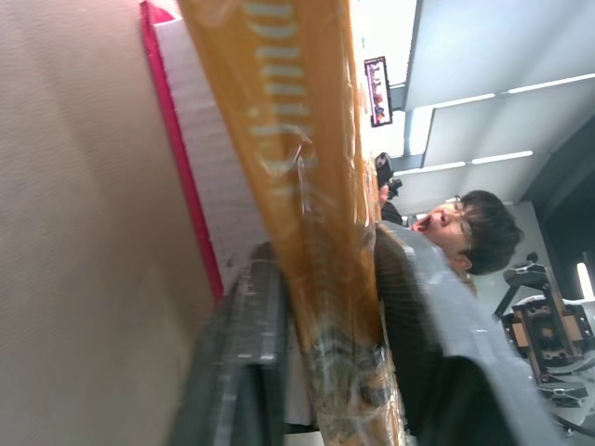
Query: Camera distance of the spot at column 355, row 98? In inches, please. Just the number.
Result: 2.5
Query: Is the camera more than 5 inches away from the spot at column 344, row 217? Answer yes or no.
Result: No
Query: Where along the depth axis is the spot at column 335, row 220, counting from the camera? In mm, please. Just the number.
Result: 69
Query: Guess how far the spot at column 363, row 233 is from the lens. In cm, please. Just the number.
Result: 7.0
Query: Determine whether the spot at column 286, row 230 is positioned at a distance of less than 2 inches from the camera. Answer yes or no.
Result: No
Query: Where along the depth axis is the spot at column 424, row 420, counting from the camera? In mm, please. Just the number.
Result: 64
